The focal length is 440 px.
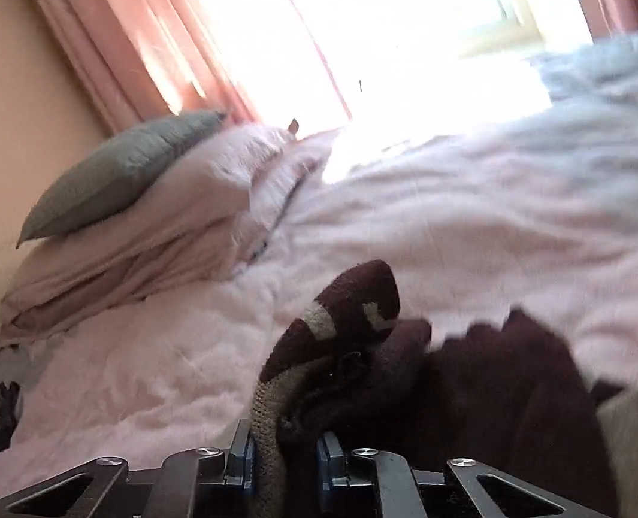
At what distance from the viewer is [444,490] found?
0.081m

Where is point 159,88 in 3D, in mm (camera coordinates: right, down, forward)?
(-610, -695, 1650)

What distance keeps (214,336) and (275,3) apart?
5.605ft

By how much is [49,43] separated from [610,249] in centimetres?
226.3

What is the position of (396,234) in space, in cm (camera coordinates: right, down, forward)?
(9.2, -3.0, 54.1)

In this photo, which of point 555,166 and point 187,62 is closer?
point 555,166

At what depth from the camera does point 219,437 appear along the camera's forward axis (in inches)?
14.65

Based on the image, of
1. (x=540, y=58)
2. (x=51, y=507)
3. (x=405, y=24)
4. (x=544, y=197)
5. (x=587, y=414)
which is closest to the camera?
(x=51, y=507)

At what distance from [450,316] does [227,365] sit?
242 mm

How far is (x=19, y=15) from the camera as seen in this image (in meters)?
1.581

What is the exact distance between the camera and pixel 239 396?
41.7cm

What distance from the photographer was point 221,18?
64.43 inches

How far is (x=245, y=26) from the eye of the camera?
168.3 cm

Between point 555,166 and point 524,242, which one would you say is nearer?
point 524,242

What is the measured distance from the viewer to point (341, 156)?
40.28 inches

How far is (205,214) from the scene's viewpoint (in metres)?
0.722

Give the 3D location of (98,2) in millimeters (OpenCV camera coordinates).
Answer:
(-861, -1113, 1521)

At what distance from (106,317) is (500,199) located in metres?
0.699

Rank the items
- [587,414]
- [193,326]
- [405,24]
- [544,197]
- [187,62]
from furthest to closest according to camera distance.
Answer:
1. [405,24]
2. [187,62]
3. [193,326]
4. [544,197]
5. [587,414]

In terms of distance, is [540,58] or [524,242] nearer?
[524,242]

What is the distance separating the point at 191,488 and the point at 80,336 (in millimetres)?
815

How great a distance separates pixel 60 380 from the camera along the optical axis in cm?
64.5

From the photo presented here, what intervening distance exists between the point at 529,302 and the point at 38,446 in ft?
2.057
